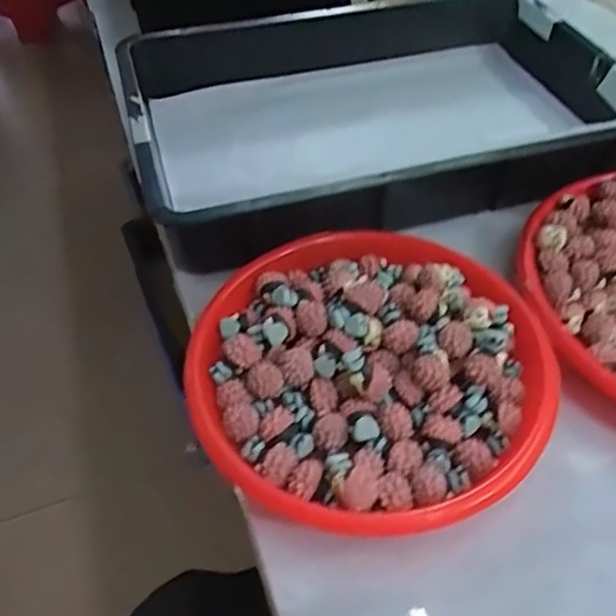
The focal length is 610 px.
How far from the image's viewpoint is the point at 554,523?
0.295 m

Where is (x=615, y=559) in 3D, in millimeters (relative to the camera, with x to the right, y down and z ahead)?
(143, 117, 282)

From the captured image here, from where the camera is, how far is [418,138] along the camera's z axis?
529mm

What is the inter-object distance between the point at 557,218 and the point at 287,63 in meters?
0.308

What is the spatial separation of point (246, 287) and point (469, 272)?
0.463 feet

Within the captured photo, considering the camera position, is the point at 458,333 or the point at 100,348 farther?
the point at 100,348

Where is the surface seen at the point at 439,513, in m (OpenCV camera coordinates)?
(0.059, 0.092, 0.276)

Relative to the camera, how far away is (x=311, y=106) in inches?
21.24

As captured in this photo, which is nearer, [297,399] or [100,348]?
[297,399]

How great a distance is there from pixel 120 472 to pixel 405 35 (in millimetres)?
912

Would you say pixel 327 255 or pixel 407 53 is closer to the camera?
pixel 327 255

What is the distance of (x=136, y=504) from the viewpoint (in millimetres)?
1120

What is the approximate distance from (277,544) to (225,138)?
1.114 ft

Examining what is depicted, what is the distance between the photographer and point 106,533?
44.07 inches

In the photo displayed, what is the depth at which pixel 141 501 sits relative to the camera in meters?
1.121

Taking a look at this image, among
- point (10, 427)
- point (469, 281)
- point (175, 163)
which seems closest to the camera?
point (469, 281)

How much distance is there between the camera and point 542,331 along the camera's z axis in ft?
1.113

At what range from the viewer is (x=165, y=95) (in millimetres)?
532

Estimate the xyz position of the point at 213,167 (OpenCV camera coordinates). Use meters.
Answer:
(-0.077, -0.114, 0.493)

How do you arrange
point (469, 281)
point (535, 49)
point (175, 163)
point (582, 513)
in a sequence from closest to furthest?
point (582, 513), point (469, 281), point (175, 163), point (535, 49)

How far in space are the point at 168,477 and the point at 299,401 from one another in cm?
86.7

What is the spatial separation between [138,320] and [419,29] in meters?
1.586

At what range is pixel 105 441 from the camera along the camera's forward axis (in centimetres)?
120.3
